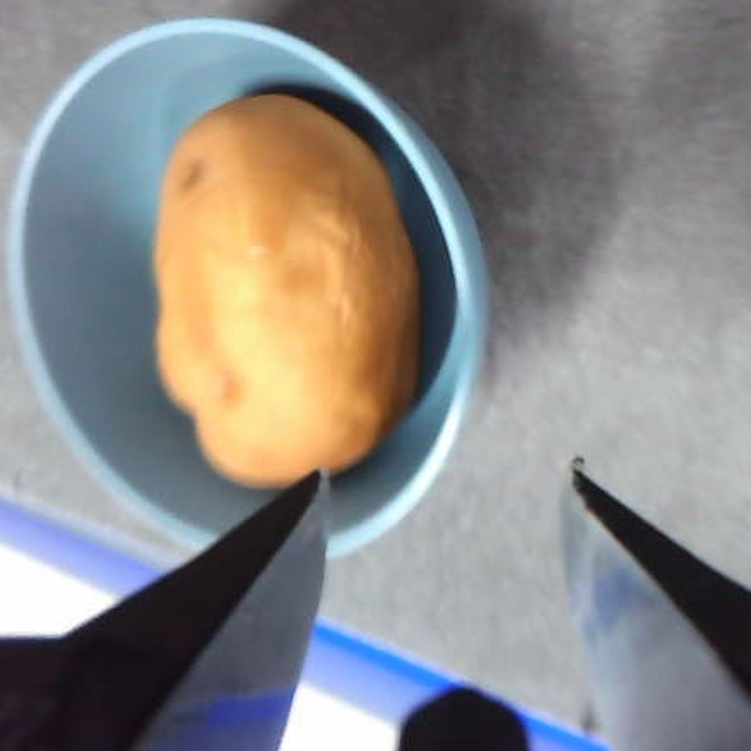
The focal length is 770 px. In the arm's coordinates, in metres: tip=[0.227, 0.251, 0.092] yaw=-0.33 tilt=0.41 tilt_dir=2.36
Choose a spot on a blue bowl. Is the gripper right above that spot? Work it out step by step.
Blue bowl: at (84, 214)
Where the gripper would land: (561, 383)
Offset right in the image ≈ -0.114 m
Offset up in the image ≈ 0.042 m
Image right, in the arm's axes = (cos(yaw), sin(yaw)) = (cos(-0.33), sin(-0.33)) = (0.946, -0.324)
Image up, in the arm's axes = (-sin(yaw), cos(yaw)) = (0.324, 0.946)
Move = offset right × image right + offset up × image up = -0.114 × (0.946, -0.324) + 0.042 × (0.324, 0.946) = (-0.094, 0.077) m
Goal = tip + move = (0.227, 0.251) + (-0.094, 0.077) = (0.133, 0.328) m
Distance to move = √((-0.094)² + 0.077²) = 0.122 m
Lined up (within 0.02 m)? 0.122 ≥ 0.02, so no
